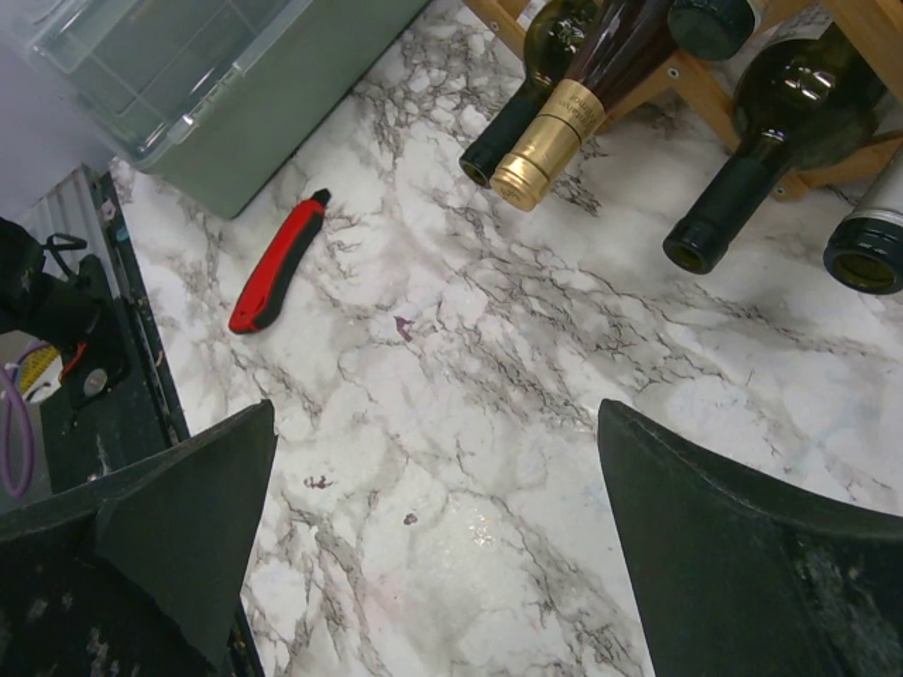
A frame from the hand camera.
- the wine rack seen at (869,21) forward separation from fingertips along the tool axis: 176 mm
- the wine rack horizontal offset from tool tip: 185 mm right
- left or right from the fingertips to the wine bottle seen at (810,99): Right
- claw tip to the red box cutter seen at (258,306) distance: 374 mm
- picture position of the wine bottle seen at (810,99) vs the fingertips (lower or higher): Higher
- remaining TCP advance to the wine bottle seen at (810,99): 191 mm
